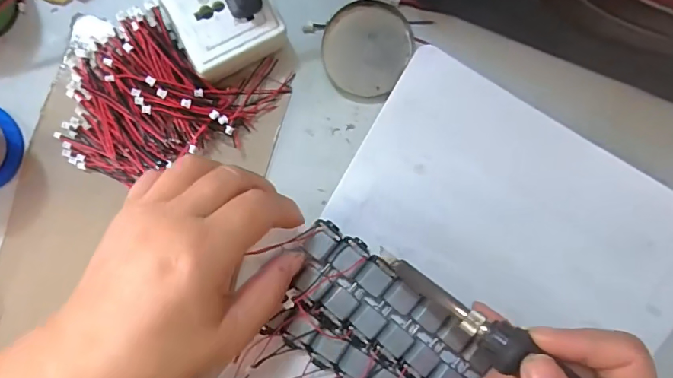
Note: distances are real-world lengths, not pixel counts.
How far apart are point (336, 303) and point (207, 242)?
10.9 cm

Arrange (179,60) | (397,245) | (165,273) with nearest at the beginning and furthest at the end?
(165,273), (179,60), (397,245)

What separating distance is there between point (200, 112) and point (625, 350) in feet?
0.794

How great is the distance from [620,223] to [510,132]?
0.297ft

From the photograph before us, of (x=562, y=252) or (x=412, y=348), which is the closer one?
(x=412, y=348)

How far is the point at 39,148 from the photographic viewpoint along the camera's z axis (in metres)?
0.259

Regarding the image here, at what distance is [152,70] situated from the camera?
25.0cm

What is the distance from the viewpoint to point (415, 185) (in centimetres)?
29.3

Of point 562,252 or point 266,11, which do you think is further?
point 562,252

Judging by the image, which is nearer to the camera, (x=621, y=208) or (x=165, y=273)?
(x=165, y=273)

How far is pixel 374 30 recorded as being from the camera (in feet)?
0.961

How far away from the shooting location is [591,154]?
304mm

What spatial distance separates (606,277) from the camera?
12.05 inches

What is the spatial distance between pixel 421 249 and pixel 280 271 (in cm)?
10.3

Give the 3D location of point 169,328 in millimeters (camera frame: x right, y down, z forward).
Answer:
(-69, 58, 179)

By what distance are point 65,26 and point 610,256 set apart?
0.368m

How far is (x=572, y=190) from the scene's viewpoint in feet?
1.003

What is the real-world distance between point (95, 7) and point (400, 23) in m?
0.187

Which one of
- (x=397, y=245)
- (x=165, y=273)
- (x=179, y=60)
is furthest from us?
(x=397, y=245)

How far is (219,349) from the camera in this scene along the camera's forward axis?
0.196 m

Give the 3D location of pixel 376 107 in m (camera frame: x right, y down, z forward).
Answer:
(0.024, -0.051, 0.295)

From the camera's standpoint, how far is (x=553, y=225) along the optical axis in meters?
0.304

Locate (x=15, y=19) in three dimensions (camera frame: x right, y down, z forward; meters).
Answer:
(-0.191, -0.101, 0.261)
